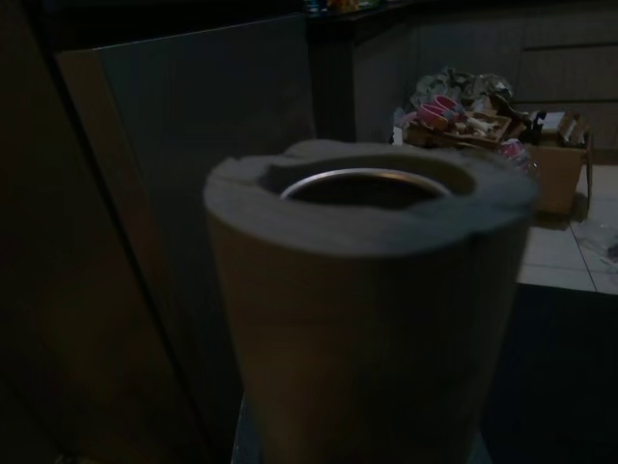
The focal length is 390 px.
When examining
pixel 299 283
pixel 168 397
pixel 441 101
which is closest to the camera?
pixel 299 283

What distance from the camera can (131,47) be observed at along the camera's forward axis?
31.0 centimetres

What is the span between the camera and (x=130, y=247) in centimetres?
38.7

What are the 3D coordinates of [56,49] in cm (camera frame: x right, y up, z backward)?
(-18.8, 13.1, -28.8)

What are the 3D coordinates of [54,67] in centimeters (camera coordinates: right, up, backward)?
(-19.7, 12.4, -30.1)

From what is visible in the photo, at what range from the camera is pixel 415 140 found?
1105mm

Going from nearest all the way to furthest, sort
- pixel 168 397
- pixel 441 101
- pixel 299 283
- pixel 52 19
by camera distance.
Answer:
pixel 299 283 → pixel 52 19 → pixel 168 397 → pixel 441 101

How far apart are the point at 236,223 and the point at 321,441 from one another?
4.4cm

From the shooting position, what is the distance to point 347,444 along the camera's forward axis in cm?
7.1

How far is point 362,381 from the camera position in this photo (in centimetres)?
6.4

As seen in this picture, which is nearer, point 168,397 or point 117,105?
point 117,105

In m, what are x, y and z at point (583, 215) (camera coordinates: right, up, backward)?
(0.885, 0.040, -1.256)

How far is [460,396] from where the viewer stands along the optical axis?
71 millimetres

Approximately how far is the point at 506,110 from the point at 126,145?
1.291 metres

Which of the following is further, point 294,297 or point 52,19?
point 52,19

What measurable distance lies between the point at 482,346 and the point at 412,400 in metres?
0.016

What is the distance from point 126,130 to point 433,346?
32.1cm

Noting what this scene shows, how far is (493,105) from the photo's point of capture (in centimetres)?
131.8

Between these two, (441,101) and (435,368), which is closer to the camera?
(435,368)

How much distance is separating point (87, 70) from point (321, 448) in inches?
12.52

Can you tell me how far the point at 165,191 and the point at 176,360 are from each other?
222 mm

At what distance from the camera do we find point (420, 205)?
2.52 inches

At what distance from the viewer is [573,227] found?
3.966ft
